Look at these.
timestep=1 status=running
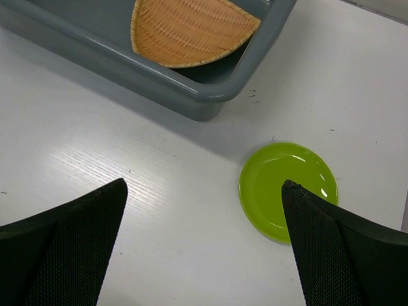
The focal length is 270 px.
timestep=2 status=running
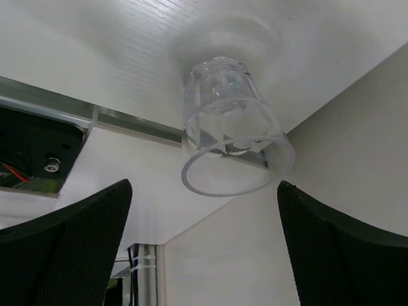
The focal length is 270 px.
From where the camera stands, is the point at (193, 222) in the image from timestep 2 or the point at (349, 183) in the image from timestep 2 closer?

the point at (349, 183) in the image from timestep 2

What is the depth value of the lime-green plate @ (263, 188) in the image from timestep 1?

39.7 cm

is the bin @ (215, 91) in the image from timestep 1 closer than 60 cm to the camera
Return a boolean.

true

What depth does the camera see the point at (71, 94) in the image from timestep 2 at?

17.3 cm

